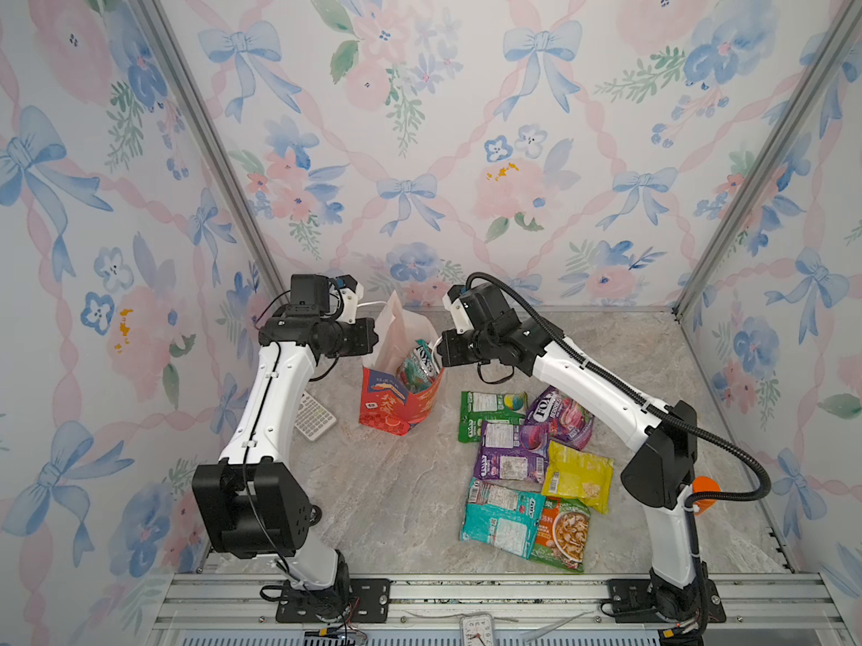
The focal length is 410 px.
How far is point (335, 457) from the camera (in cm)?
93.8
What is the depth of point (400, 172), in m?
0.952
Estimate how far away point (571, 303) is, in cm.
125.9
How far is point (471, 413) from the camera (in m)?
0.986
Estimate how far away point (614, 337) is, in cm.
117.3
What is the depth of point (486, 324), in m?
0.657
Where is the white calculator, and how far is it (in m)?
(314, 419), 0.980 m
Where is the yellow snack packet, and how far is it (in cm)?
(568, 467), 88.5 cm
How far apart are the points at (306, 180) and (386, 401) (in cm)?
55.0
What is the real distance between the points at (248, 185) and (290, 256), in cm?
20.8
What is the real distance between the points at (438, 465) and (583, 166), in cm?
75.9
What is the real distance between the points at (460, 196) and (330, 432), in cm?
64.8
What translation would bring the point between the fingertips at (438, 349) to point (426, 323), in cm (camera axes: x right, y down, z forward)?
-2.5, -5.4, 1.4
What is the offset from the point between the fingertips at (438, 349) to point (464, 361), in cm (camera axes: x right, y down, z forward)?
5.2, 2.3, -8.9
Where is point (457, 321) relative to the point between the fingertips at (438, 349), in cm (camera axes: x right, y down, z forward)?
4.0, -5.1, -8.7
